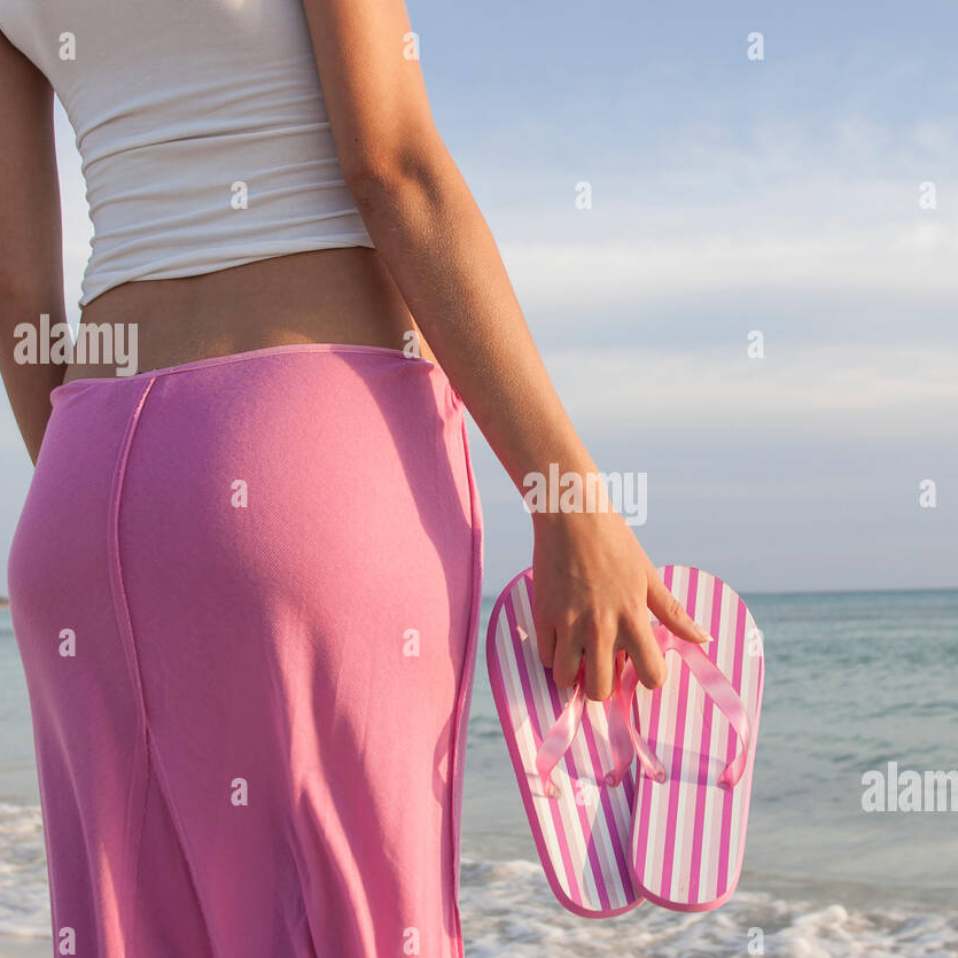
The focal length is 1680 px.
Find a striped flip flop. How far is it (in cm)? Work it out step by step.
Pixel: (565, 763)
Endpoints: (508, 584), (613, 914)
Span in pixels = √((613 − 508)² + (914 − 584)²) = 346 px
Actual span ≈ 24.0 cm
Depth = focal length × actual span / span in pixels = 1680 × 24.0 / 346 = 116.5 cm
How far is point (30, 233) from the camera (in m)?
1.051
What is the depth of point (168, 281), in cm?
91.9
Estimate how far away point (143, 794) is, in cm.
90.0
